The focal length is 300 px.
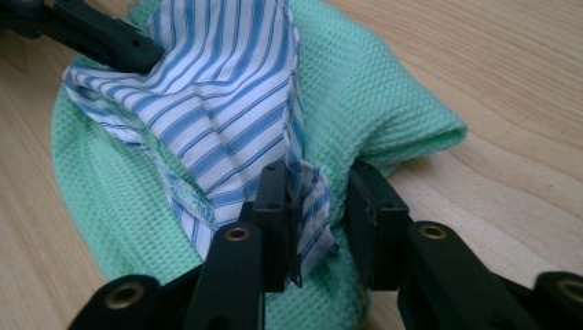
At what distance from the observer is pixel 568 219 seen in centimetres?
10.2

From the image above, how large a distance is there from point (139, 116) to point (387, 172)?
0.290 feet

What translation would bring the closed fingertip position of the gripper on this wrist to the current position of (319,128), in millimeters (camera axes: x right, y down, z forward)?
(0, -17, -23)

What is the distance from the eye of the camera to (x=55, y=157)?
0.418 feet

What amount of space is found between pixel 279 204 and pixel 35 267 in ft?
0.373

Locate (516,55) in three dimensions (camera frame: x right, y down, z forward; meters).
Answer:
(0.099, -0.048, 0.131)

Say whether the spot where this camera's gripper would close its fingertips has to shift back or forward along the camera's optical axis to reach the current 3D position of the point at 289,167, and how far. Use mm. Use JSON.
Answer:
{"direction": "back", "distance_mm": 25}

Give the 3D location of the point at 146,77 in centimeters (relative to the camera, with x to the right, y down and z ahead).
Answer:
(-5.9, -3.6, 12.2)

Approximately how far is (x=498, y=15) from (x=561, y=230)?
0.101 metres

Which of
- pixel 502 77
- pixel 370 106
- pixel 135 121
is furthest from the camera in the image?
pixel 502 77

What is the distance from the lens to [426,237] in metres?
0.062

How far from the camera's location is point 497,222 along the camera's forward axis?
0.342 feet

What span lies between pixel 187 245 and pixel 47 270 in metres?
0.068

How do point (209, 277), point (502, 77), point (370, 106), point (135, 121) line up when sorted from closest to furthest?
point (209, 277) → point (370, 106) → point (135, 121) → point (502, 77)

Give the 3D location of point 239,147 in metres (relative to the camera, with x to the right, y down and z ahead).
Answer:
(-0.016, -0.005, 0.096)

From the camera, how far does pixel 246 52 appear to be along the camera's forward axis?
115mm

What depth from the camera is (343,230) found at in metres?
0.086

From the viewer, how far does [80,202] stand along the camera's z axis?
111 millimetres

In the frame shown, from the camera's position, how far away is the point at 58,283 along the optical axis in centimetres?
11.3

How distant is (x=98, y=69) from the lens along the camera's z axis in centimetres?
12.1

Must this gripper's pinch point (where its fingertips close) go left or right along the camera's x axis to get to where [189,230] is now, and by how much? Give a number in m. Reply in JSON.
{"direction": "left", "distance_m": 0.041}

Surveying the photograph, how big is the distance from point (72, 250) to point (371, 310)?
0.115 metres

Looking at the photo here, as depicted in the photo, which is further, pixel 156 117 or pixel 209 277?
pixel 156 117

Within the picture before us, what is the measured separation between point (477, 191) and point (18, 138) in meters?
0.206

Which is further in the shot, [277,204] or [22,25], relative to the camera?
[22,25]

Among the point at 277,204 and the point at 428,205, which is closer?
the point at 277,204

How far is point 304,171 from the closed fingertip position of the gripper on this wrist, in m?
0.026
